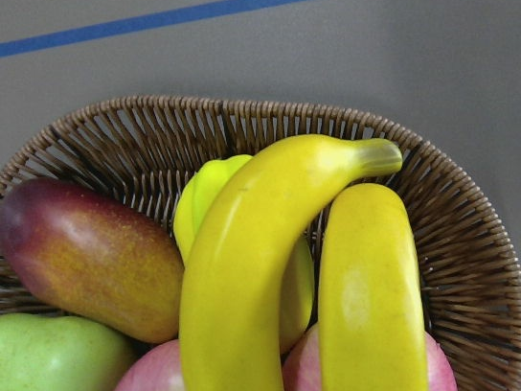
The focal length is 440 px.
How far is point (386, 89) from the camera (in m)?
0.26
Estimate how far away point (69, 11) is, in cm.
29.9
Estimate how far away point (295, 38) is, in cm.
27.4
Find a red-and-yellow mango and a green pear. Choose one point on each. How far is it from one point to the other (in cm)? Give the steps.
Red-and-yellow mango: at (92, 262), depth ≈ 21.6 cm
Green pear: at (48, 386), depth ≈ 21.3 cm
Gap across the image ≈ 6.3 cm
Depth gap = 21.6 - 21.3 = 0.3 cm
Straight-line distance = sqrt(gap across the image^2 + depth gap^2) = sqrt(6.3^2 + 0.3^2) = 6.3 cm
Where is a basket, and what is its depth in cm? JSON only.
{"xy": [479, 280], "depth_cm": 22.0}
